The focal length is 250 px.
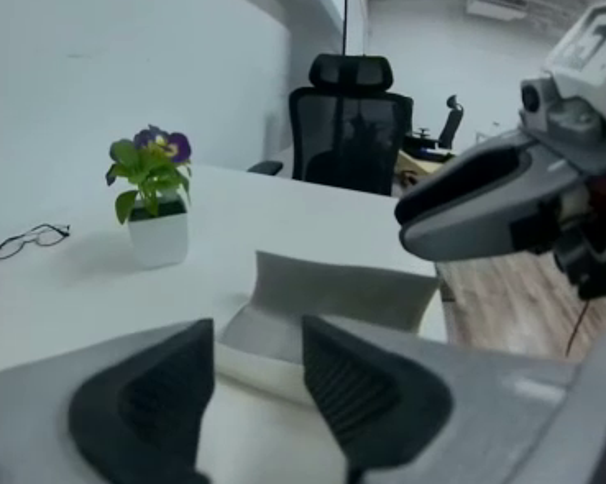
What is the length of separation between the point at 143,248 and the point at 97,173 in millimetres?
303

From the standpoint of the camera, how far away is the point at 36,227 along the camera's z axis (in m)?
0.256

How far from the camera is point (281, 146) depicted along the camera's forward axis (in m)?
1.236

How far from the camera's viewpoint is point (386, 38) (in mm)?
3054

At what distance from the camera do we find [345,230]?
1.261 feet

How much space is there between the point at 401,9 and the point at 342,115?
3803 millimetres

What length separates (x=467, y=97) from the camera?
315.1 cm

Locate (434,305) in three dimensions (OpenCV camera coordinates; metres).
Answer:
(0.143, 0.071, 0.266)

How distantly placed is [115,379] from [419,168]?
3.353 ft

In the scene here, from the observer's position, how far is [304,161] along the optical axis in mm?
998

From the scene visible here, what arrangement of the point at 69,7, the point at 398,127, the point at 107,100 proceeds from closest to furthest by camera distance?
the point at 69,7 < the point at 107,100 < the point at 398,127

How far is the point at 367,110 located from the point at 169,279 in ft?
3.210

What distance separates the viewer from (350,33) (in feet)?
3.222

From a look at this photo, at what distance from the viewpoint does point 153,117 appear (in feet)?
1.491

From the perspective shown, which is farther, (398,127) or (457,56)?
(457,56)

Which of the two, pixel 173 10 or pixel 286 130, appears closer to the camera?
pixel 173 10

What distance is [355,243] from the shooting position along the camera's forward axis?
35.7 centimetres

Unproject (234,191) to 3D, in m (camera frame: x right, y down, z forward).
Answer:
(-0.136, -0.101, 0.472)

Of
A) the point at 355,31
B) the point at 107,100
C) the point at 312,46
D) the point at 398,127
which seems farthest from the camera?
the point at 312,46

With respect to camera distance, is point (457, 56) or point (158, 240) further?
point (457, 56)

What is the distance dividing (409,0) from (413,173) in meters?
4.002

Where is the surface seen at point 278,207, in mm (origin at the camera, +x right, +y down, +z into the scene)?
(-42, -60, 432)

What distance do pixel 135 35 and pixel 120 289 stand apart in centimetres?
51.6
